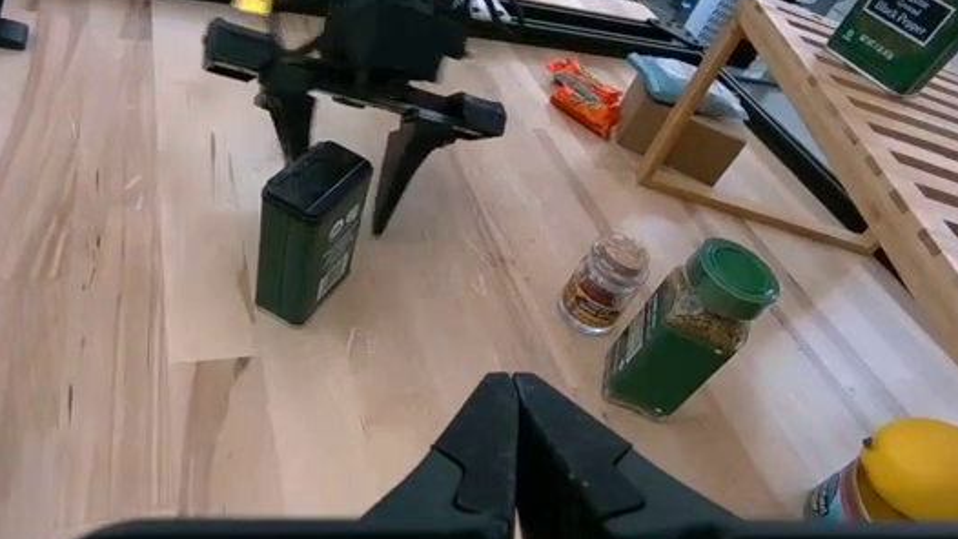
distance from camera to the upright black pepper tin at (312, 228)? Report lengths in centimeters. 27.4 centimeters, roughly.
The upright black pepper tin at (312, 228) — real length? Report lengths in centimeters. I make the upright black pepper tin at (312, 228) about 9.6 centimeters.
